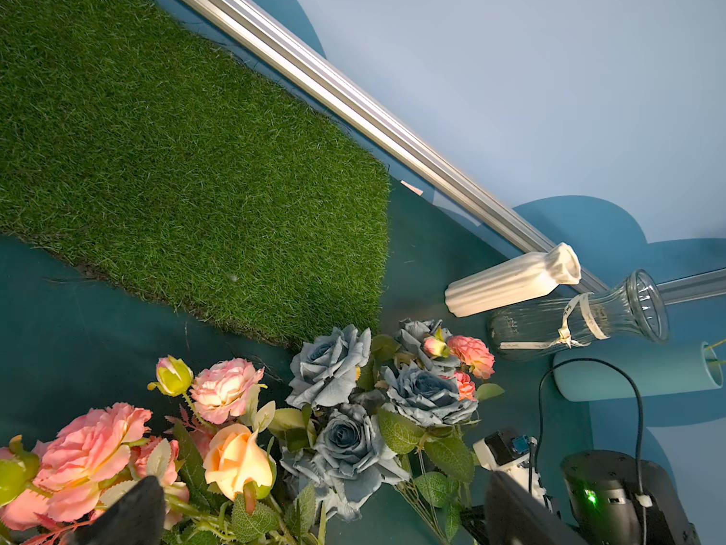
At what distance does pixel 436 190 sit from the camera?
0.572 metres

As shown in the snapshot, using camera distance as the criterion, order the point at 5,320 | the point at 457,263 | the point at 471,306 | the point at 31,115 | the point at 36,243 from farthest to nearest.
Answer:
the point at 457,263, the point at 471,306, the point at 31,115, the point at 36,243, the point at 5,320

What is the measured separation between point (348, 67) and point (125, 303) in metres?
0.383

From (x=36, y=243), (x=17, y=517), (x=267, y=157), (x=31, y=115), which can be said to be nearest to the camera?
(x=17, y=517)

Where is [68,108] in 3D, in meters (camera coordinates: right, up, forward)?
(-0.282, 0.147, 0.288)

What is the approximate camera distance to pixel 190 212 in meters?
0.331

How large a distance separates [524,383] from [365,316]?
37.8cm

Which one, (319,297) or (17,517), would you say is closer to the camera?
(17,517)

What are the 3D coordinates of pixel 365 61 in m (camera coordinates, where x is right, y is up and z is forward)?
(0.000, 0.252, 0.440)

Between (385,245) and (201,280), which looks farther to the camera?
(385,245)

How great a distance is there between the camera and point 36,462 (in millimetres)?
178

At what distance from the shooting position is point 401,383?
0.313m

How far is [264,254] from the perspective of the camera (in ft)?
1.214

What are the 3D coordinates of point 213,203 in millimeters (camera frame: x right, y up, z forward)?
(-168, 71, 349)

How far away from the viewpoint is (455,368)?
36.2 cm

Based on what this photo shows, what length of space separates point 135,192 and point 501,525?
369 mm

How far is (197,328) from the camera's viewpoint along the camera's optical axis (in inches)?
12.20

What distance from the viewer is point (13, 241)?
0.242 meters

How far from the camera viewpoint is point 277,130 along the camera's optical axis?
16.78 inches

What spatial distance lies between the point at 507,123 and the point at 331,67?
25.8 centimetres

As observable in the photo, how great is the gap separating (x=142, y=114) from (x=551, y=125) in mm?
517

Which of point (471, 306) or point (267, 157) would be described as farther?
point (471, 306)

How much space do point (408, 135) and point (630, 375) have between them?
1.752ft
